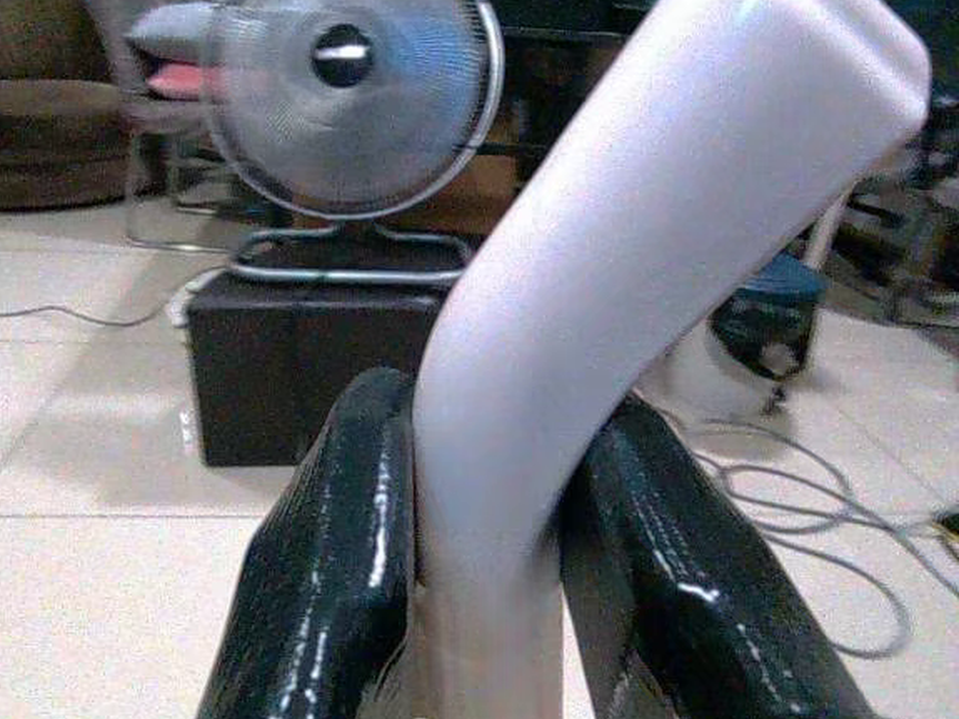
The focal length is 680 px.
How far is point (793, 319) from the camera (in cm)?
111.7
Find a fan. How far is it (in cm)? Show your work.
Location: (352, 54)
Edges: (207, 113), (494, 113)
Size in pixels = 494 − 207 = 287 px
Actual size ≈ 40.6 cm
Depth = focal length × actual size / size in pixels = 680 × 40.6 / 287 = 96.2 cm
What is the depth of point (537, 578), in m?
0.083
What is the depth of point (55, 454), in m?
1.049
